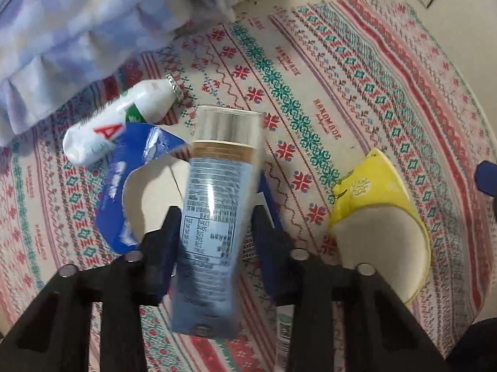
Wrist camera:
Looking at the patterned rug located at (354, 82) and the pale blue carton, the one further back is the patterned rug.
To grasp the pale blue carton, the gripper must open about 1.1 in.
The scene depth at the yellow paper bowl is 4.4 in.
